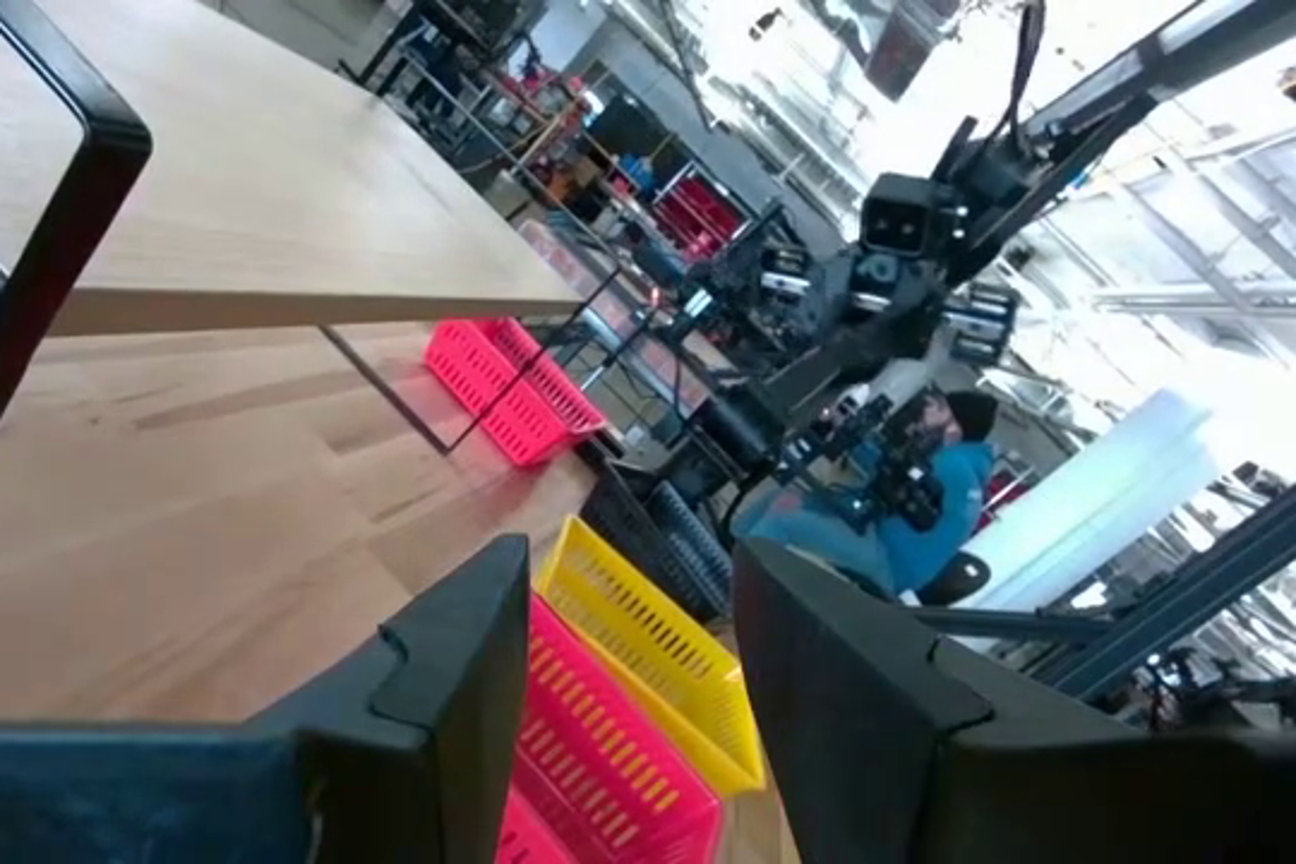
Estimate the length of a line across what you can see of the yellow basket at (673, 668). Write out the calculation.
Physical size ≈ 17.2 cm
Edges: (560, 538), (762, 766)
Size in pixels = sqrt((762 - 560)^2 + (766 - 538)^2) = 305 px
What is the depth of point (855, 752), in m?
0.071
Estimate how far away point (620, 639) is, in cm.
49.4
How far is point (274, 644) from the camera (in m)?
0.313
